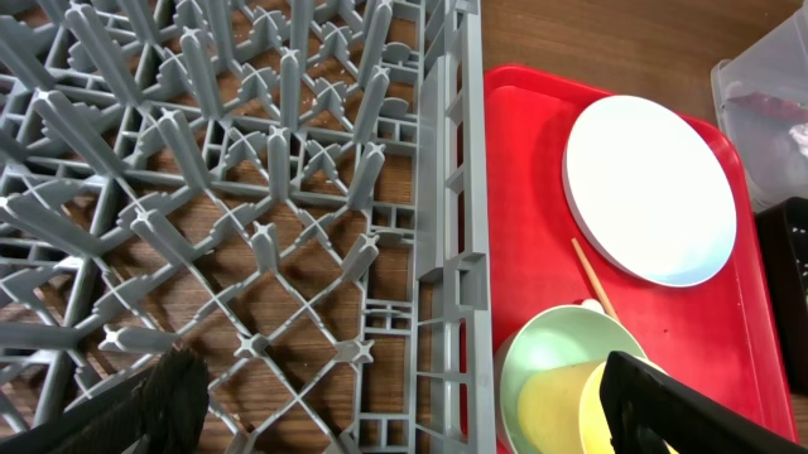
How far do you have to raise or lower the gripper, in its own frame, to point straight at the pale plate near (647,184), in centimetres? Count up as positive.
-6.0
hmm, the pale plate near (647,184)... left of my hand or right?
right
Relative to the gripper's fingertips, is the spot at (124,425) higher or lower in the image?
Lower
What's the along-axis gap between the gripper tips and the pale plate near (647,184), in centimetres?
29.5
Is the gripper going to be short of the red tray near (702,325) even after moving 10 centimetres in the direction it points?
Yes
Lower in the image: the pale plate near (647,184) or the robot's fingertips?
The robot's fingertips
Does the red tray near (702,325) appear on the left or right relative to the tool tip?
right
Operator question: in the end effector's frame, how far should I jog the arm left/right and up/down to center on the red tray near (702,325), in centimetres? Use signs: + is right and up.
(26.4, -16.3)
